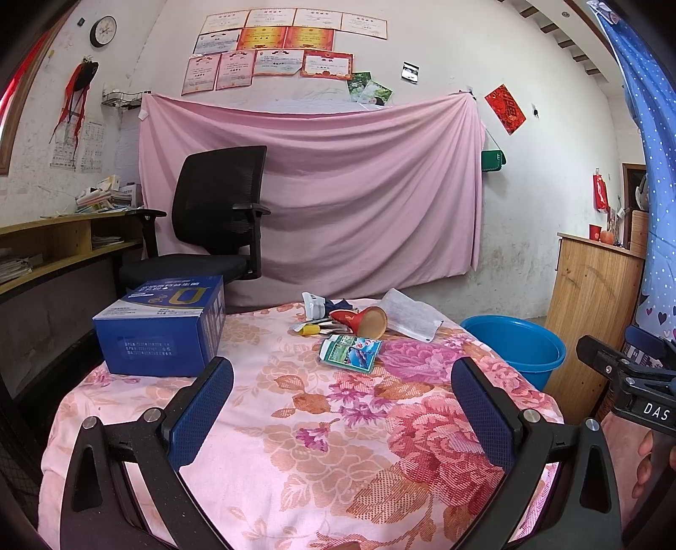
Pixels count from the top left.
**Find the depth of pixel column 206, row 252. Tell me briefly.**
Estimated at 107.6cm.

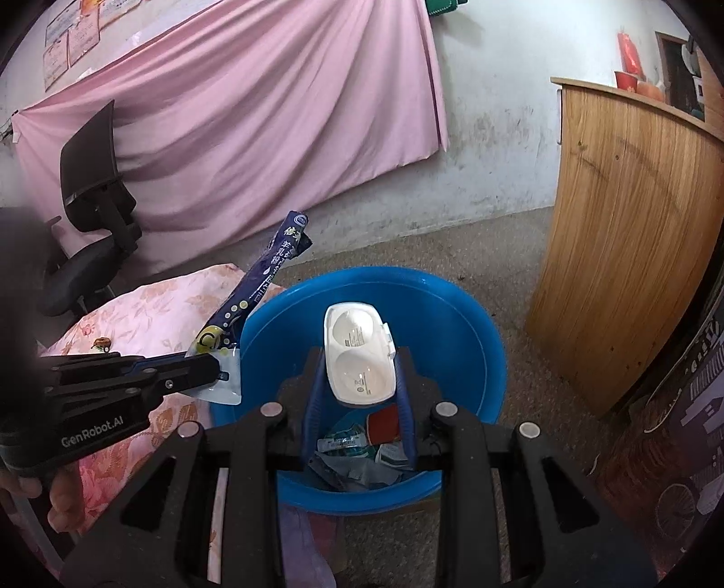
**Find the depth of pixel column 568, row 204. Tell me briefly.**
Estimated at 43.9cm.

